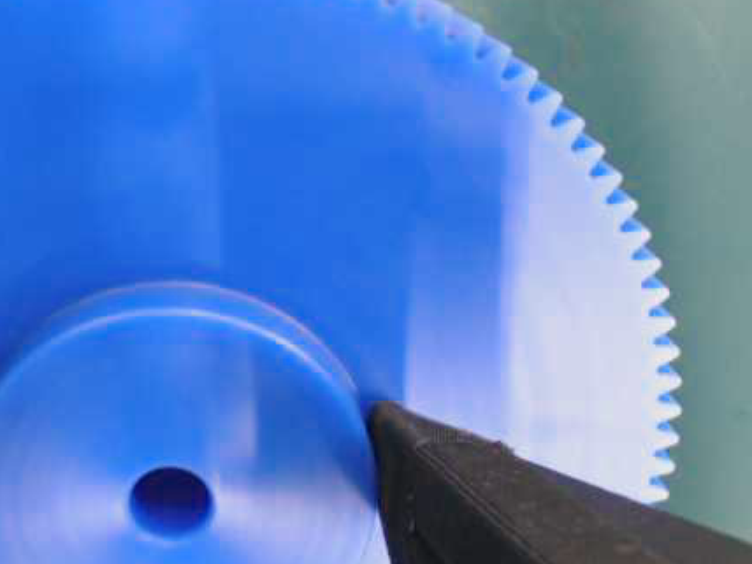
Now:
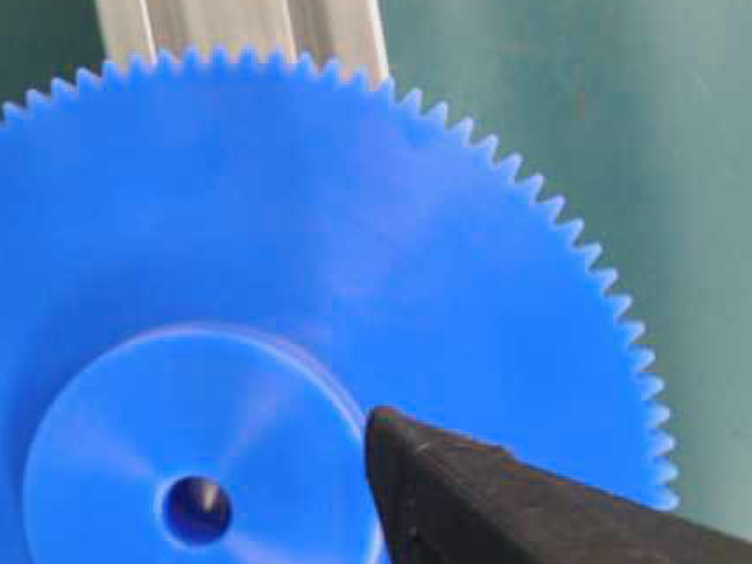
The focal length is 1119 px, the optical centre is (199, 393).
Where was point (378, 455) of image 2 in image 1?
on the gripper
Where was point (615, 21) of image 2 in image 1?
out of view
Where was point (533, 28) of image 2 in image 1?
out of view
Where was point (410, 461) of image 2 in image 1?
on the gripper
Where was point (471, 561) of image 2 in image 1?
on the gripper
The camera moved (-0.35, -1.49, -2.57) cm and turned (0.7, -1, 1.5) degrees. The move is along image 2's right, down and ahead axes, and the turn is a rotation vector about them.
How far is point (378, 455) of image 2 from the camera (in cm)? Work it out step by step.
In image 1: it moves with the camera, so can't triangulate
Estimated depth ≈ 15.0 cm
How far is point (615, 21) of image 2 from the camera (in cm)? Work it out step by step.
In image 1: out of view, so can't triangulate
Estimated depth ≈ 24.3 cm
